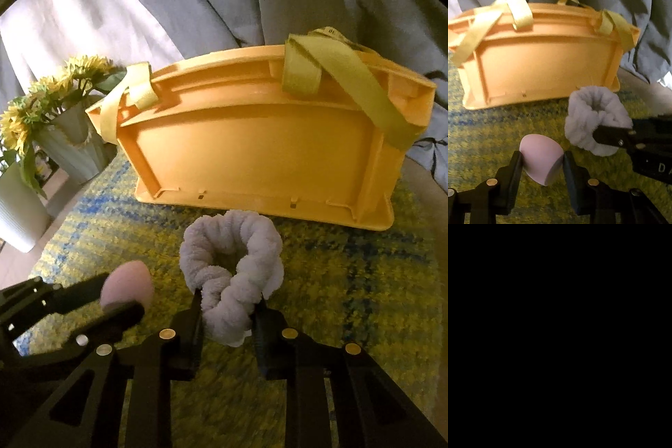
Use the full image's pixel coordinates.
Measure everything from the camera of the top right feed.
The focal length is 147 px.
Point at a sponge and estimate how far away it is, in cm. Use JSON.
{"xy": [541, 160], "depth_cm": 10.7}
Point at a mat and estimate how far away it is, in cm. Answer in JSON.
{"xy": [453, 146], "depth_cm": 16.7}
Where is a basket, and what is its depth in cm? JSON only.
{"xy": [544, 70], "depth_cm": 20.2}
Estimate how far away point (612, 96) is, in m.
0.157
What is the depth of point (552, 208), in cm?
12.9
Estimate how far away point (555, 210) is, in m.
0.127
